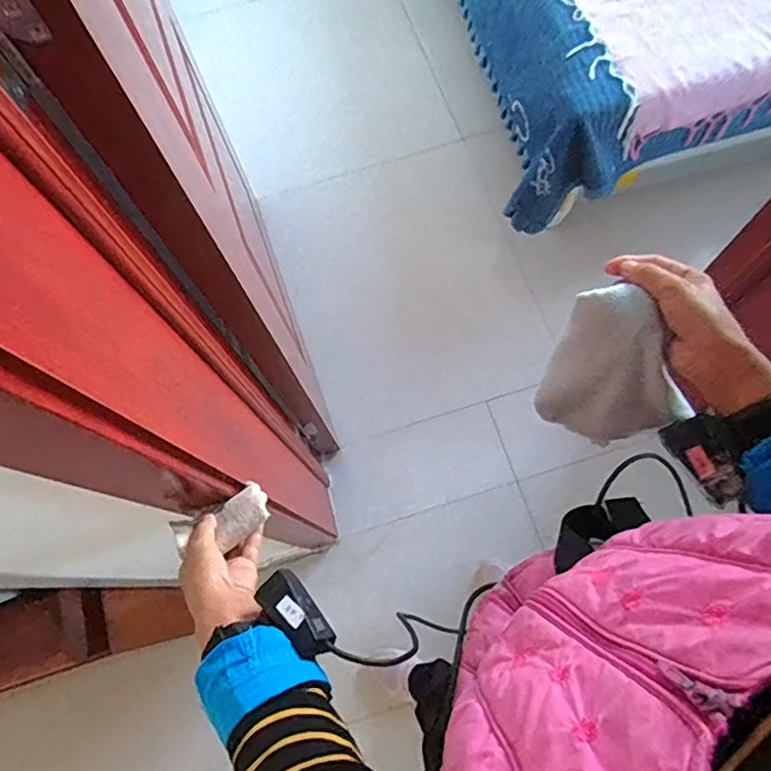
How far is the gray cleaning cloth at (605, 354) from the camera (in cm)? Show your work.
Edge pixels: (579, 293), (626, 438)
Physical span: about 13.9 cm
Apparent span = sqrt((626 - 579)^2 + (438 - 293)^2) = 152 px
Focal length: about 580 px
Depth = focal length * physical span / apparent span = 580 * 13.9 / 152 = 53.0 cm
